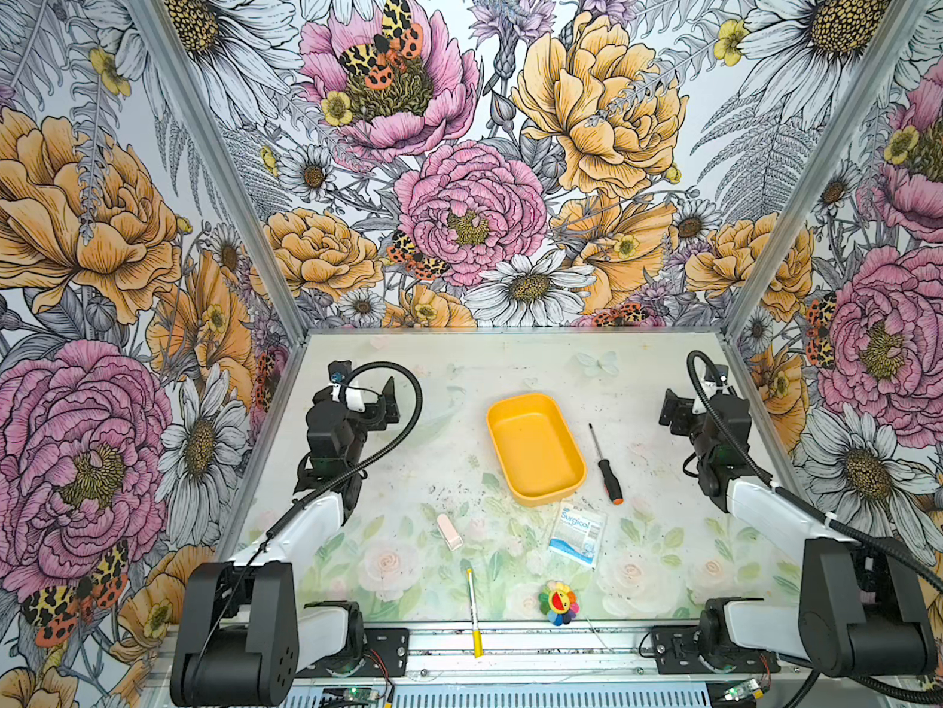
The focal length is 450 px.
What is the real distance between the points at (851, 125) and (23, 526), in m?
1.412
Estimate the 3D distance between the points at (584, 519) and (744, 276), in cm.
74.8
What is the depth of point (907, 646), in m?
0.422
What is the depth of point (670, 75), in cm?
81.6
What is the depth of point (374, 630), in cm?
77.2
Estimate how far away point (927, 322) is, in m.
0.714
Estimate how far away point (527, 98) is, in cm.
84.6
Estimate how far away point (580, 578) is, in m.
0.835
